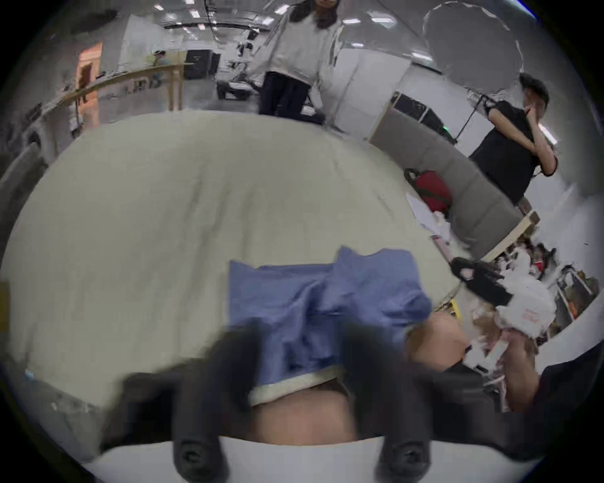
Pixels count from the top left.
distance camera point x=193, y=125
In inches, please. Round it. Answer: 23
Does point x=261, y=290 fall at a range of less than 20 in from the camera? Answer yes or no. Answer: Yes
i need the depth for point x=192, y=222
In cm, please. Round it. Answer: 29
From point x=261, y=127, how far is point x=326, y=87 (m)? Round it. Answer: 3.62
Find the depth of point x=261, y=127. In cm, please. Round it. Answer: 72
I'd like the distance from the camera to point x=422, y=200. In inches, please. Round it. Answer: 31
